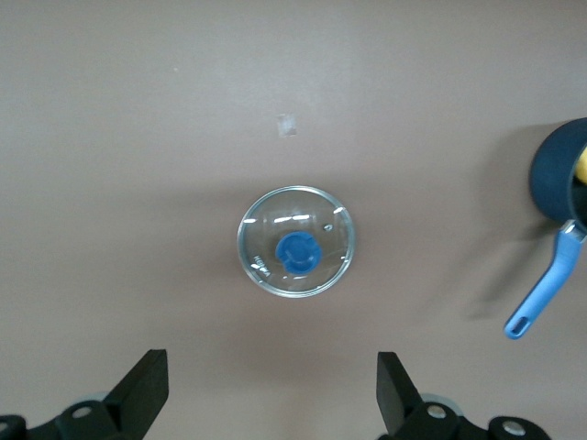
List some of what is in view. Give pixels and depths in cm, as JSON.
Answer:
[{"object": "lid", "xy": [295, 241], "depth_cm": 47.9}]

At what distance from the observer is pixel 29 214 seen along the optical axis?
0.497 metres

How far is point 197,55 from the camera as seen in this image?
0.460 metres

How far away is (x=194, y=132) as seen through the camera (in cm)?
48.3

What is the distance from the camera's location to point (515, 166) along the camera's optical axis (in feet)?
1.712

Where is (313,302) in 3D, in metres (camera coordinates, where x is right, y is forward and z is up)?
(0.026, 0.558, -0.124)

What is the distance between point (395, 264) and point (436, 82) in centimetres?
26.8

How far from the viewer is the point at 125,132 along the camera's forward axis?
478 millimetres

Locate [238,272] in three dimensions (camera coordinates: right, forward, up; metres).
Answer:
(-0.087, 0.538, -0.074)

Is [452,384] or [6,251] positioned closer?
[6,251]

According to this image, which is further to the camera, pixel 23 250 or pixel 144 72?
pixel 23 250

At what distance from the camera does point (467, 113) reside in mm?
498

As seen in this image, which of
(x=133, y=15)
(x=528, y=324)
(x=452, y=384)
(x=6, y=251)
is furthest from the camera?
(x=452, y=384)

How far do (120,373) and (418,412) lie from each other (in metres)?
0.593

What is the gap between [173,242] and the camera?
1.705 ft

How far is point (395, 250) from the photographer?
1.786 feet

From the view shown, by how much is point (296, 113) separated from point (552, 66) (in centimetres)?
36.1

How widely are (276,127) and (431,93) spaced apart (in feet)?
0.720
